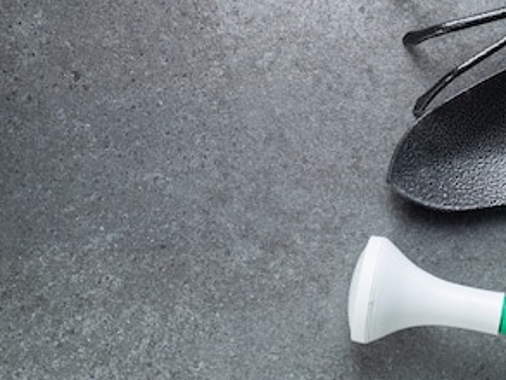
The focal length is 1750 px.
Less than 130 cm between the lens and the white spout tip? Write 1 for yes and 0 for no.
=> 1
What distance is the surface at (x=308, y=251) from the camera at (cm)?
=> Close to 93.9 cm.
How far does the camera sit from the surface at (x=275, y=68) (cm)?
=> It's about 95.2 cm away.
